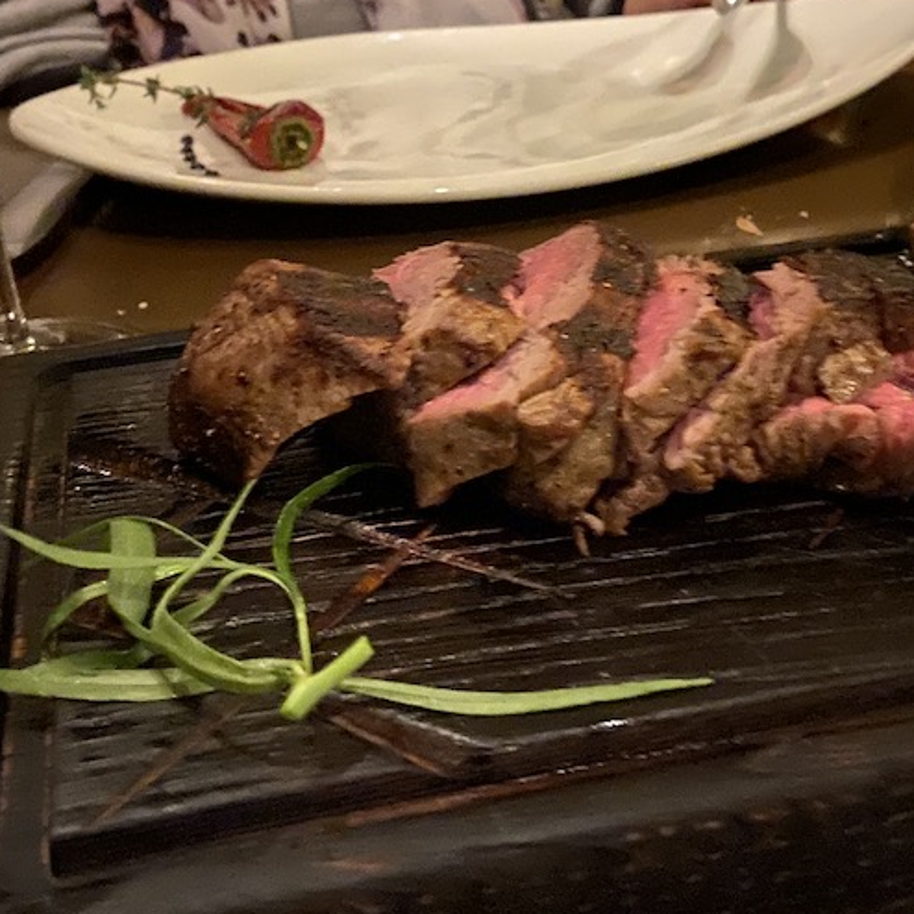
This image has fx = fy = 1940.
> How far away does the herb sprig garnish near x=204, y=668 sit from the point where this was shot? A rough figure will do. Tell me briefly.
I'd estimate 33 cm.
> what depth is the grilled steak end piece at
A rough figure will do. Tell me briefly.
39 cm, roughly.
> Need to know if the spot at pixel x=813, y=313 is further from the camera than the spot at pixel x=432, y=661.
Yep.
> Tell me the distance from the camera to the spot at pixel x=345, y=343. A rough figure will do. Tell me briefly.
Approximately 39 cm.
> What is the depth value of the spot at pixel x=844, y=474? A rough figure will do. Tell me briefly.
Somewhere near 37 cm.
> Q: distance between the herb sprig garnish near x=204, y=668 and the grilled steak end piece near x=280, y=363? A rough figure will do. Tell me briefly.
approx 8 cm
